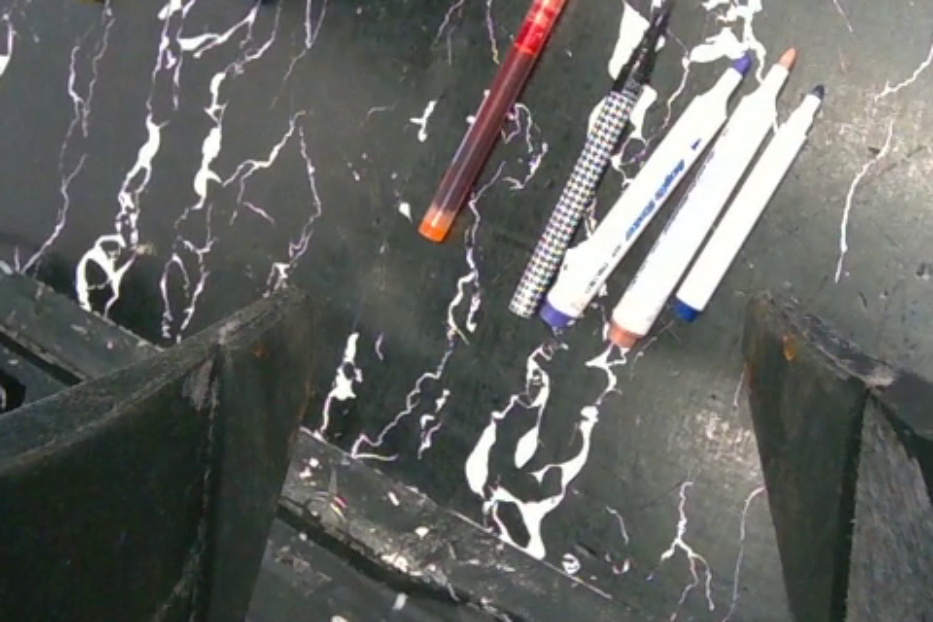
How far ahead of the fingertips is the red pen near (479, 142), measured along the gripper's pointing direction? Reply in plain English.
The fingertips would draw level with the red pen near (479, 142) after a forward move of 132 millimeters.
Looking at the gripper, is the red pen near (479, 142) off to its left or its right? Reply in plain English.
In this image, the red pen near (479, 142) sits on the gripper's left.
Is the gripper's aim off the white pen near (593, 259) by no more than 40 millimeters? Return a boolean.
false
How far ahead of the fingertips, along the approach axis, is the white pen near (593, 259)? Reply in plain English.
The axial distance from the jaws to the white pen near (593, 259) is 90 millimeters.
